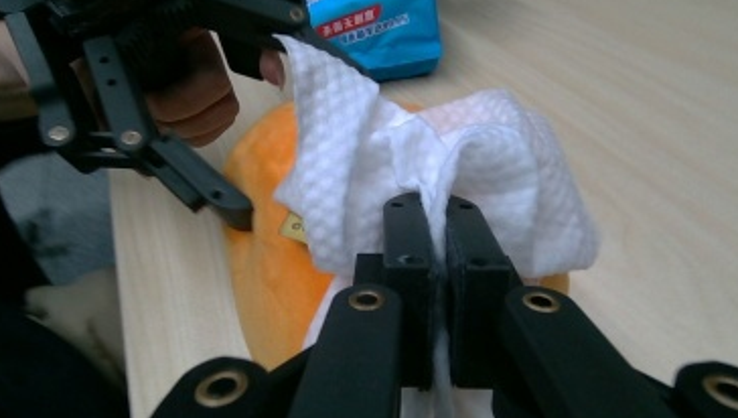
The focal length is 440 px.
- Tell me how far into the scene point 485,329 sits, measured from the camera.
1. 142 millimeters
2. 76 millimeters
- 2. 76 millimeters
- Tell me how much more distant point 607,287 is than point 327,45.
1. 118 millimeters
2. 27 millimeters
3. 56 millimeters
- 2. 27 millimeters
- Does the camera see point 518,5 from a shorter distance than point 84,53?
1. Yes
2. No
- 2. No
- What is the distance between the camera and point 351,335?
1. 62 millimeters
2. 177 millimeters
3. 105 millimeters
- 1. 62 millimeters
- Can you tell how far point 402,37 is from the camera?
1. 72 millimeters
2. 654 millimeters
3. 313 millimeters
4. 150 millimeters
- 3. 313 millimeters
